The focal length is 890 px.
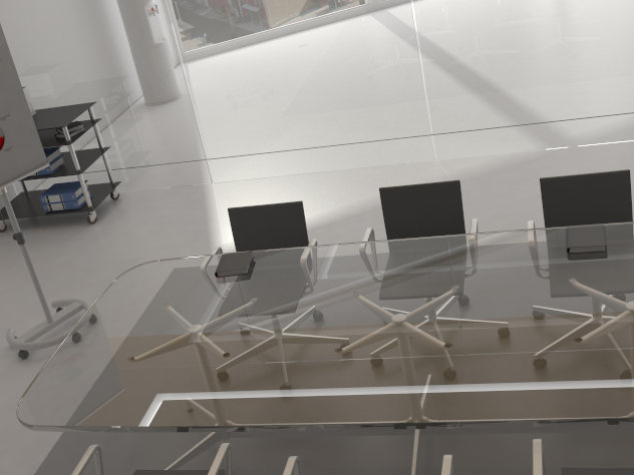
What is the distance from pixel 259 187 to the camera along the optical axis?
7.16 metres

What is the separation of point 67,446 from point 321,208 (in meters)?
2.73

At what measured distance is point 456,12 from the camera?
20.9 feet

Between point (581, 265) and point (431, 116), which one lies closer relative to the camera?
point (581, 265)

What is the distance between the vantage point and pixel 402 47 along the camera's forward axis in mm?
6582

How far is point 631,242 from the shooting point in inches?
150

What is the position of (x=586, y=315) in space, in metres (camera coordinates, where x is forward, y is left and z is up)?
(3.40, -1.02, -0.29)

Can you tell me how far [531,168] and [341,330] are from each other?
10.9ft

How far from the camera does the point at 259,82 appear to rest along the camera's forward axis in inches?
273

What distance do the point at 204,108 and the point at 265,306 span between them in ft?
11.7

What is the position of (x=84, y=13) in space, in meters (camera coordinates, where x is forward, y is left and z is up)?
(6.97, 1.84, 1.78)

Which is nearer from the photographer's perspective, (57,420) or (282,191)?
(57,420)

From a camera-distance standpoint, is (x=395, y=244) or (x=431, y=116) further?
(x=431, y=116)

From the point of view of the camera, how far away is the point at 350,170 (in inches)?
280

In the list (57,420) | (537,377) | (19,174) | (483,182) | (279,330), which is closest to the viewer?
(537,377)

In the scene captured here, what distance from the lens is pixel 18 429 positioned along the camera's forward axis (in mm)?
4743

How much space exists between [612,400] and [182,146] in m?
5.05

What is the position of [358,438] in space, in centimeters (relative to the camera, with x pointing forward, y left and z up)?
(414, -19, -93)

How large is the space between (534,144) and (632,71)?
2.85 ft

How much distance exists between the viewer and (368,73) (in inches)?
265

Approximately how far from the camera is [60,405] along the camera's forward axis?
3.53 metres

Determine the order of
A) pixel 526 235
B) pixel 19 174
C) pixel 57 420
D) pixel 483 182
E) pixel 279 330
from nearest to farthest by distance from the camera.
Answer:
1. pixel 57 420
2. pixel 279 330
3. pixel 526 235
4. pixel 19 174
5. pixel 483 182

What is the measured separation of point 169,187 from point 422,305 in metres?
4.29
